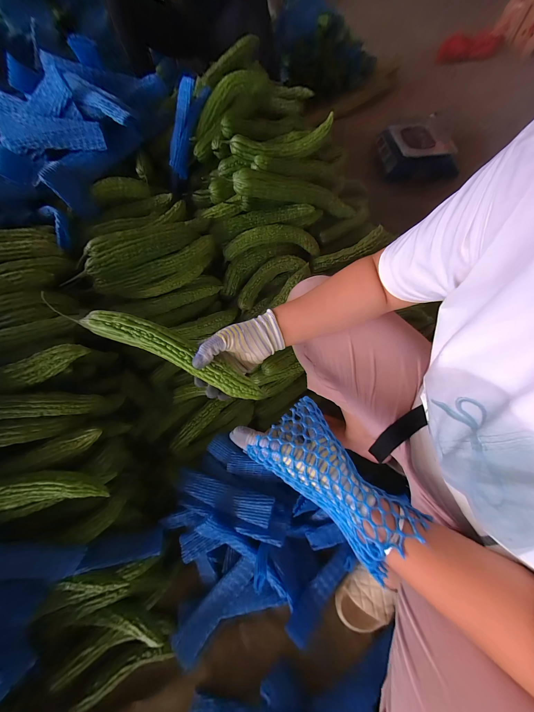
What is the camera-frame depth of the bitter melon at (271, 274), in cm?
61.3
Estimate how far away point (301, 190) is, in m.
0.539
